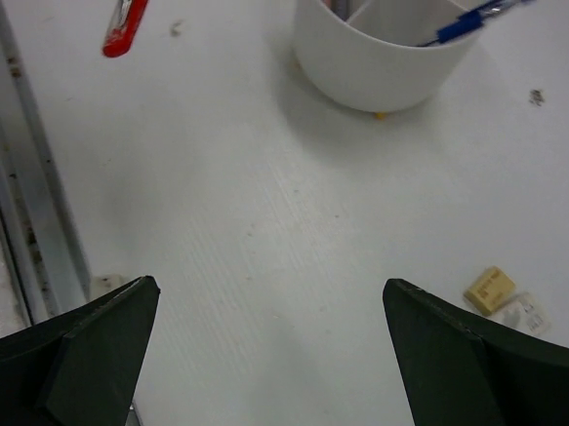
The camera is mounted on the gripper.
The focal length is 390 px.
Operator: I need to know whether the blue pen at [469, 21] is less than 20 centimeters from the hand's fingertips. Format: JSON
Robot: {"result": false}
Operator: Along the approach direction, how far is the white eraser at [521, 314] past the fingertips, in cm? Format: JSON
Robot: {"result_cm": 5.9}
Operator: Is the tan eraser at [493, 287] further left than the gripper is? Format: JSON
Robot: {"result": false}
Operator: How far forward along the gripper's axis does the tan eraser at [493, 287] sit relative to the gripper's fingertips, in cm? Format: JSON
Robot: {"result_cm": 7.9}
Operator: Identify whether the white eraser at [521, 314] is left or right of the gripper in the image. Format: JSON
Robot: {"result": "right"}
